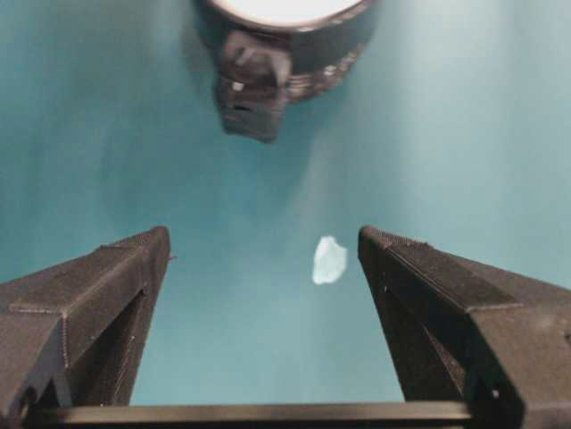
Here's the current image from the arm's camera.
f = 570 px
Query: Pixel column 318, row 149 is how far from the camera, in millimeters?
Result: roughly 228 millimeters
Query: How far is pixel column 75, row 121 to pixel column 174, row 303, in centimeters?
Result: roughly 8.4 centimeters
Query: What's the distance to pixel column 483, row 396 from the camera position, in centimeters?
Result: roughly 8.9 centimeters
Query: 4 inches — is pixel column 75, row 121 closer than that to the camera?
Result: no
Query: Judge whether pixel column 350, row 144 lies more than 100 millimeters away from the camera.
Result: yes
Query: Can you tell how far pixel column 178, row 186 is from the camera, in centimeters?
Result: roughly 22.5 centimeters
